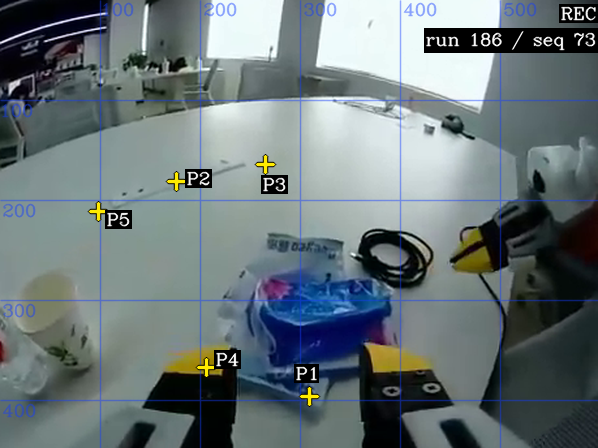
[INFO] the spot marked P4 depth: 7.9cm
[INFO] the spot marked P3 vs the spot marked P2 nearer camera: the spot marked P2
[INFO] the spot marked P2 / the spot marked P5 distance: 16.5cm
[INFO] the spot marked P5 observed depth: 38.6cm
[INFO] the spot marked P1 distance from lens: 19.5cm
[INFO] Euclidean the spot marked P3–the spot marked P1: 49.3cm
